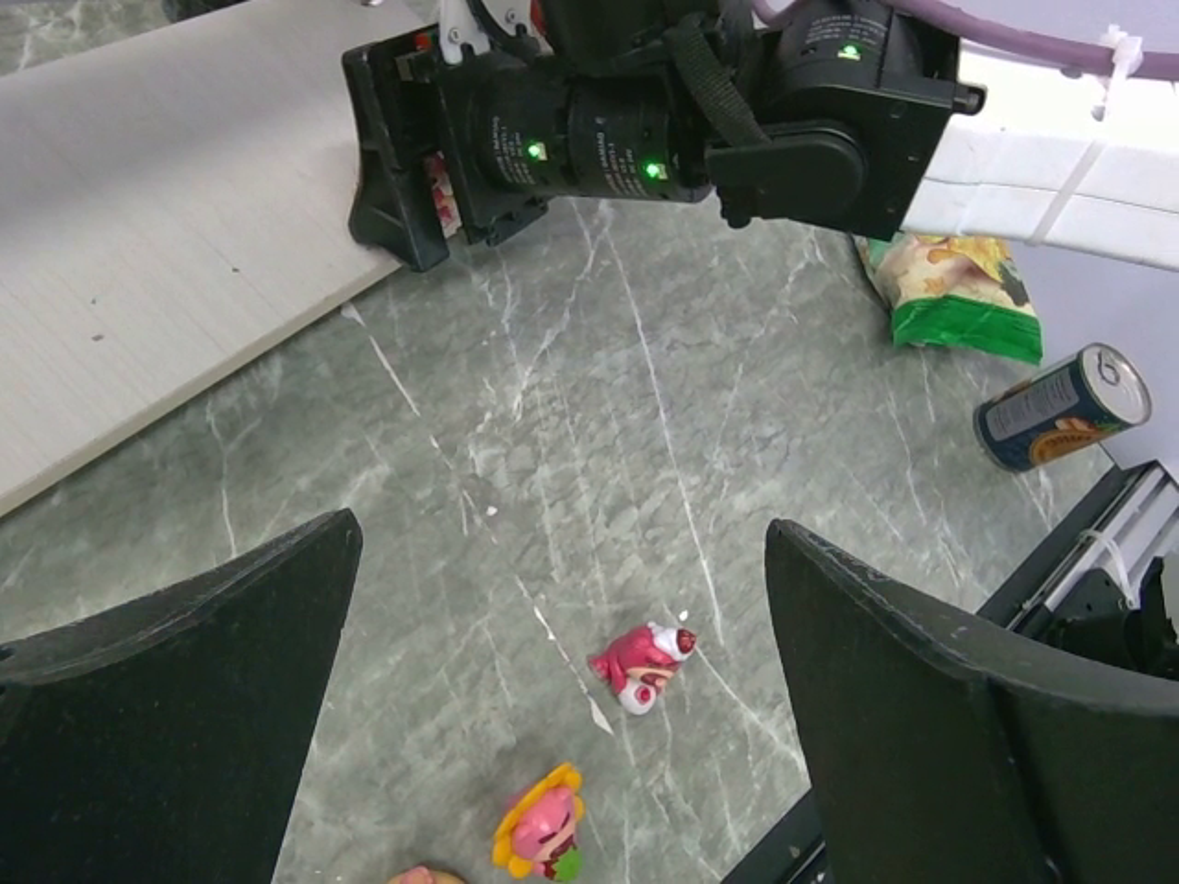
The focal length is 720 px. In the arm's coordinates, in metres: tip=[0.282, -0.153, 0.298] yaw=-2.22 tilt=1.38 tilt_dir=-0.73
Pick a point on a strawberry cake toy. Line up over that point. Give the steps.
Strawberry cake toy: at (645, 658)
Going straight down, the gripper lands at: (388, 706)
Error right in the image ~ 0.129 m
Error up in the image ~ 0.028 m
Image right, in the arm's axes = (cos(yaw), sin(yaw)) = (cos(-2.22), sin(-2.22)) = (-0.605, -0.797)
Image up, in the arm's axes = (-sin(yaw), cos(yaw)) = (0.797, -0.605)
Move = error right * image right + error up * image up = 0.129 * (-0.605, -0.797) + 0.028 * (0.797, -0.605) = (-0.056, -0.120) m
Goal = tip + move = (0.282, -0.153) + (-0.056, -0.120) = (0.226, -0.273) m
Length of the move = sqrt((-0.056)**2 + (-0.120)**2) = 0.132 m
Lined up before moving (within 0.02 m)? 0.132 >= 0.02, so no
